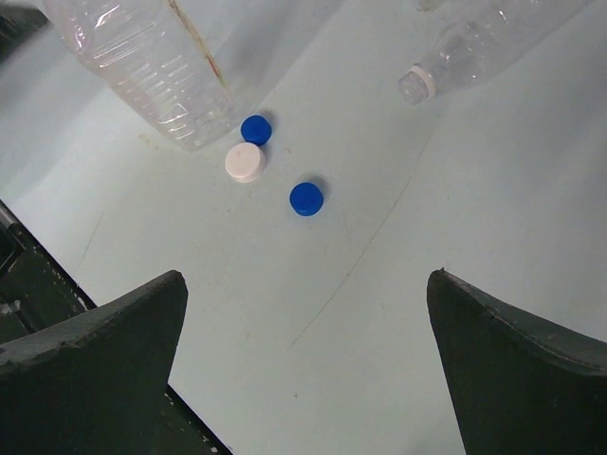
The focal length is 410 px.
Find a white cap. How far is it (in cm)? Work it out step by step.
Pixel: (246, 163)
Edges: (231, 176), (259, 147)
Apparent size = sqrt((259 - 231)^2 + (176 - 147)^2) = 40 px
Actual size ≈ 4.0 cm
Distance = focal length * actual size / apparent size = 410 * 4.0 / 40 = 41.0 cm
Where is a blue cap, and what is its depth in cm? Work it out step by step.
Pixel: (307, 194)
Edges: (294, 187), (318, 211)
Apparent size = sqrt((318 - 294)^2 + (211 - 187)^2) = 34 px
Actual size ≈ 3.2 cm
Distance = focal length * actual size / apparent size = 410 * 3.2 / 34 = 38.6 cm
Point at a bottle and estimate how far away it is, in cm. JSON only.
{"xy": [134, 40], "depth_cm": 30.1}
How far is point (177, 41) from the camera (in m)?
0.322
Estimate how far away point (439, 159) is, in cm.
36.8
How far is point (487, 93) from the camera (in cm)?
37.5
